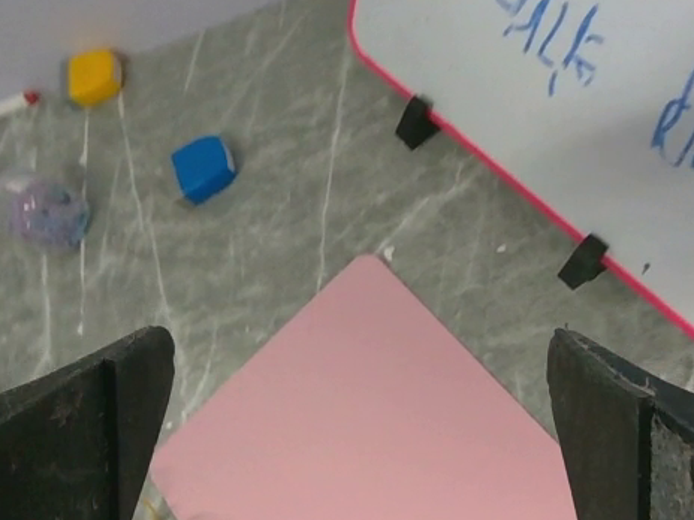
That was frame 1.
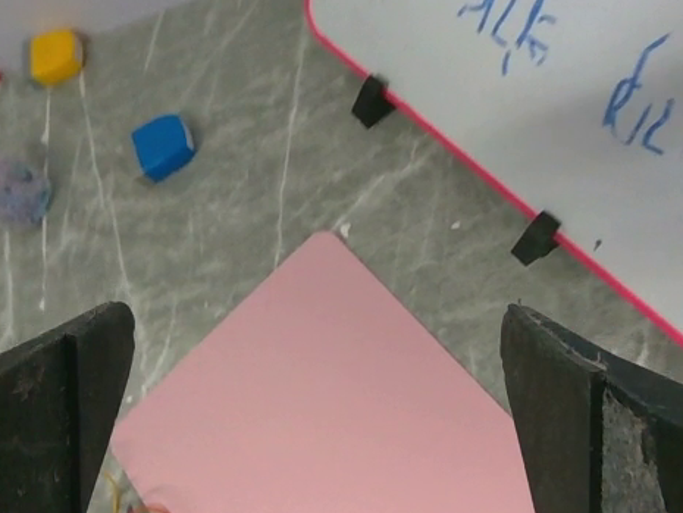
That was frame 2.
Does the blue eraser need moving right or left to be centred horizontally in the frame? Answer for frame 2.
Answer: right
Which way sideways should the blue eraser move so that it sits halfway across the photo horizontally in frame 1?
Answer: right
